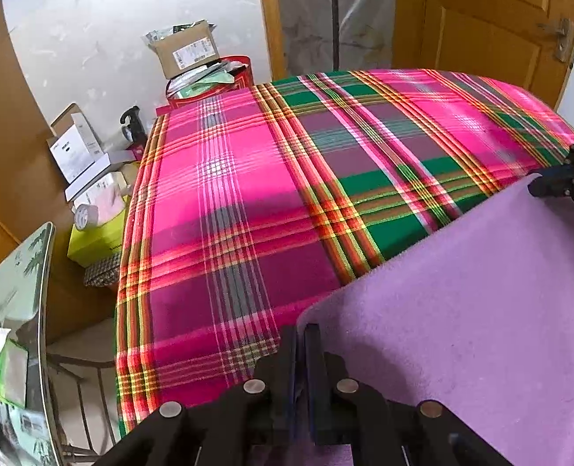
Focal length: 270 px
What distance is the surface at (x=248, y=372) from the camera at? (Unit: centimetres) 11.9 cm or so.
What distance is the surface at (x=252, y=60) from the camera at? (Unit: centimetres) 92.1 cm or so.
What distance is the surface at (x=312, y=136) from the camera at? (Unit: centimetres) 23.4 cm or so.
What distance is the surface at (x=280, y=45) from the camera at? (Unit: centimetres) 91.9 cm or so.
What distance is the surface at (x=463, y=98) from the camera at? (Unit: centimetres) 28.2 cm or so.
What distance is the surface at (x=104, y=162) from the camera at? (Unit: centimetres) 80.3 cm or so.
